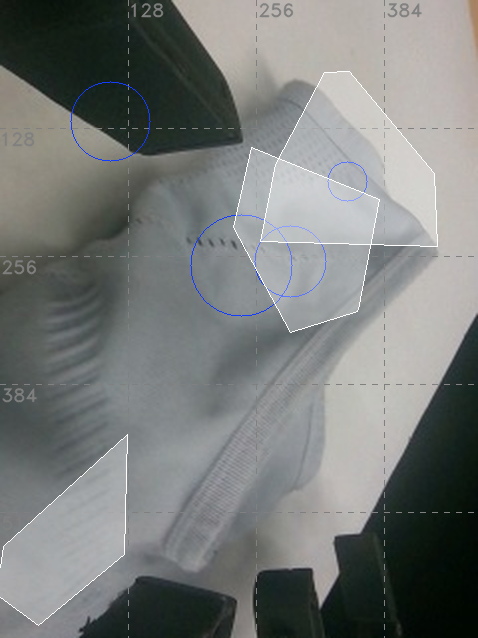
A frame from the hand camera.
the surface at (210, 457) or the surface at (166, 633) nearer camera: The surface at (166, 633)
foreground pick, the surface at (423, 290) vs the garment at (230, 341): The garment at (230, 341)
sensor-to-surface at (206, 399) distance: 0.14 m
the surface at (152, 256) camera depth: 0.15 m
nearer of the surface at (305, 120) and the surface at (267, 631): The surface at (267, 631)
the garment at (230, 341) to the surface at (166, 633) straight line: 0.09 m
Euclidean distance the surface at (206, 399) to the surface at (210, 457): 0.02 m
